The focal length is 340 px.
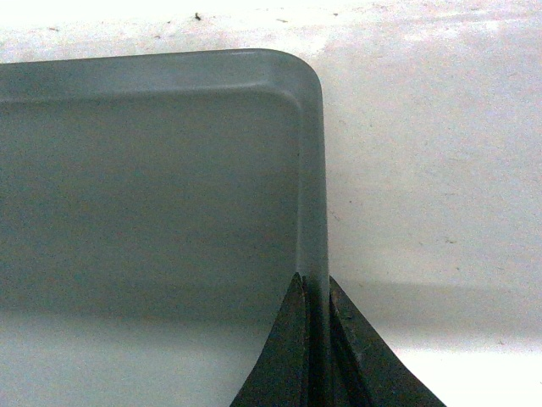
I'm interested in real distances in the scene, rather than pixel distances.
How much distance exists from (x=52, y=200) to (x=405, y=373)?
0.150 m

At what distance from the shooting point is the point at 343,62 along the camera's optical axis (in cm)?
18.5

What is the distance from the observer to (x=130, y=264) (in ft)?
0.396

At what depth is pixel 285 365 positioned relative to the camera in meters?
0.067

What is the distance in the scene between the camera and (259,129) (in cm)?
15.7

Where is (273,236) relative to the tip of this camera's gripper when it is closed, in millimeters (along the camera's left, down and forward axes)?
(11, -13, 22)

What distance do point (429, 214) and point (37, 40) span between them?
27.7 centimetres

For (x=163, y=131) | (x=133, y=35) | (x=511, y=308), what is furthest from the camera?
(x=133, y=35)

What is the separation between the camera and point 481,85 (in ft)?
0.543

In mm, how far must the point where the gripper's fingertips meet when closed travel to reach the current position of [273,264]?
19

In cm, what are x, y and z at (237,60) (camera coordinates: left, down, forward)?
(2.0, -7.4, 16.8)

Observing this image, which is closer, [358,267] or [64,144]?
[358,267]

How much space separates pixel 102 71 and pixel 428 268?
7.25 inches

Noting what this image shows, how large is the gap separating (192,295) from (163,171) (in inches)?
2.40

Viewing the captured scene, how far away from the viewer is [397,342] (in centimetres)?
10.1

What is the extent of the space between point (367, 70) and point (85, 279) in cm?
16.3

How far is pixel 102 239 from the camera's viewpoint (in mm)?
129

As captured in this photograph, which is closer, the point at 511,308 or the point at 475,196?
the point at 511,308

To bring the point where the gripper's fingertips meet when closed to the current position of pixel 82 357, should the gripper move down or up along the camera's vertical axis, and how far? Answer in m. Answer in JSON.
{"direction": "down", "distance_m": 0.022}

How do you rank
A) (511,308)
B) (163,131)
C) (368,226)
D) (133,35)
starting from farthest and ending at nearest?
1. (133,35)
2. (163,131)
3. (368,226)
4. (511,308)

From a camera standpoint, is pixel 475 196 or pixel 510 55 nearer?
pixel 475 196

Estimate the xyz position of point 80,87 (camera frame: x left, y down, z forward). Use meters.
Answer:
(0.109, -0.068, 0.186)

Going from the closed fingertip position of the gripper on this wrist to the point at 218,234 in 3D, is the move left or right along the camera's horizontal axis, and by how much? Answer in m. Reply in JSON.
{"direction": "left", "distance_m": 0.031}

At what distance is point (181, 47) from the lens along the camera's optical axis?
0.210 m

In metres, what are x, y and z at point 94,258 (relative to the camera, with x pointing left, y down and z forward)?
(0.067, 0.017, 0.124)

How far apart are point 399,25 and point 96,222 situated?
0.195 m

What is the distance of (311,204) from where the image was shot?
125 mm
